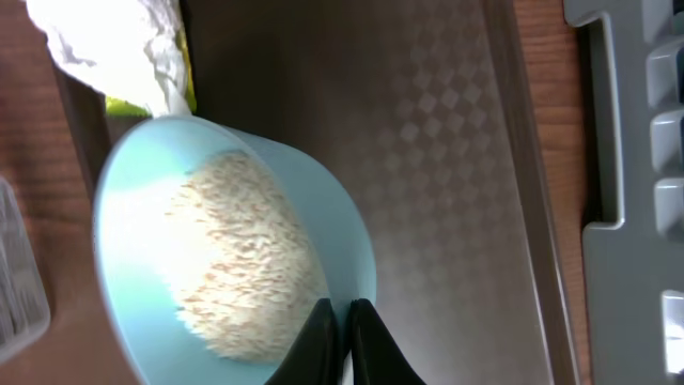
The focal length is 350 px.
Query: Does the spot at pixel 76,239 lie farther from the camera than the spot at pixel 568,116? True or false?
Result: False.
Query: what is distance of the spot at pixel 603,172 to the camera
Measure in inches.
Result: Approximately 10.2 inches.
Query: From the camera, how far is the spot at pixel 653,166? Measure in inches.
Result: Approximately 8.5 inches.
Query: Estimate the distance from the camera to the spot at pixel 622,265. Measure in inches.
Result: Approximately 9.7 inches.
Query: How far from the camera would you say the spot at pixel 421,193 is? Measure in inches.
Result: Approximately 10.0 inches.
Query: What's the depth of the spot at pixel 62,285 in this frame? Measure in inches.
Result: Approximately 8.9 inches.
